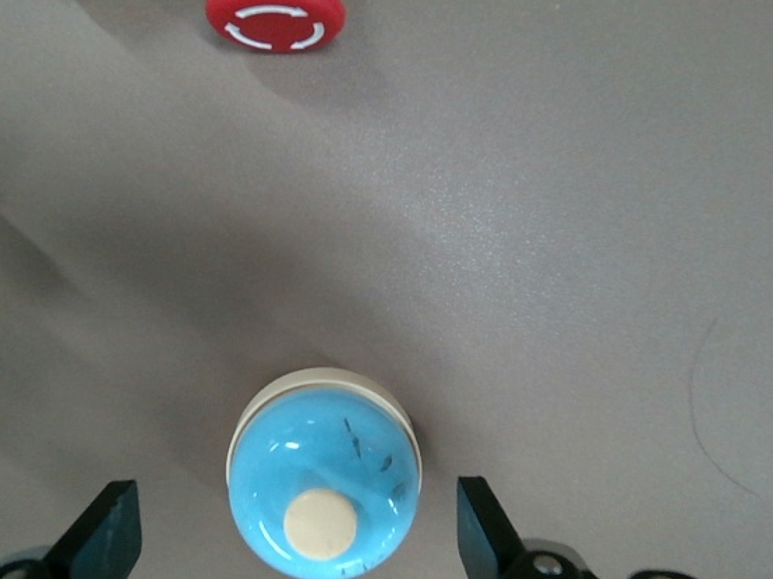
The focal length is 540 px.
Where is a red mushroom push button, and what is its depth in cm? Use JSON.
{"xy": [276, 3], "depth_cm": 13.7}
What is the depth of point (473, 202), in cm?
17.5
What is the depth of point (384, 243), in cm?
17.6
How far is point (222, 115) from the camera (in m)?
0.17
